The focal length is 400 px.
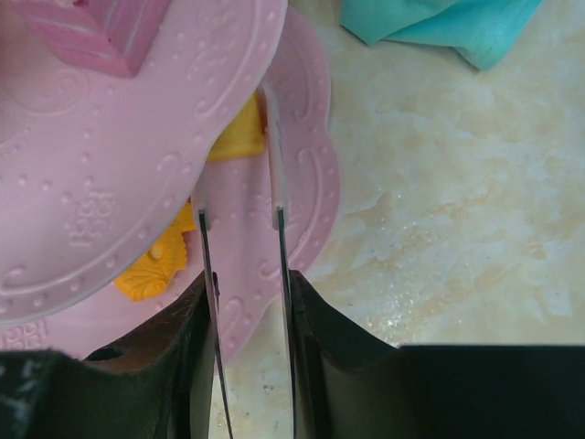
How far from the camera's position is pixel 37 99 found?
114 mm

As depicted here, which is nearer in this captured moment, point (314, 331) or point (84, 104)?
point (314, 331)

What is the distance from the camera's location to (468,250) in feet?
0.693

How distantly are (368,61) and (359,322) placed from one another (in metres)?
0.148

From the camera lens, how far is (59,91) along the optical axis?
0.114 meters

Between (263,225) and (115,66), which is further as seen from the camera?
(263,225)

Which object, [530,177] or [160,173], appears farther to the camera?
[530,177]

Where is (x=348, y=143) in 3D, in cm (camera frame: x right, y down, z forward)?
(3.1, -4.3, 22.3)

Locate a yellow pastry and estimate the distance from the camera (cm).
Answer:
[152, 265], 18.9 cm

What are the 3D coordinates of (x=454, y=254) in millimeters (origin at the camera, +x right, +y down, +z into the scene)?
(84, 18, 211)

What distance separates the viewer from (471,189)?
0.218 meters

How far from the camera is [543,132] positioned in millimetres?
225

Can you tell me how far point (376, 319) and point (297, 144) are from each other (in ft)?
0.323

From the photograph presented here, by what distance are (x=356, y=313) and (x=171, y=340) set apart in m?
0.139

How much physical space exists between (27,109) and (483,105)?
0.726 feet

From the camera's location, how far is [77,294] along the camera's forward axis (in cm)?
8.9

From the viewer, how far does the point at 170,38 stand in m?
0.112

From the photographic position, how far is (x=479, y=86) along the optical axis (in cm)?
23.1
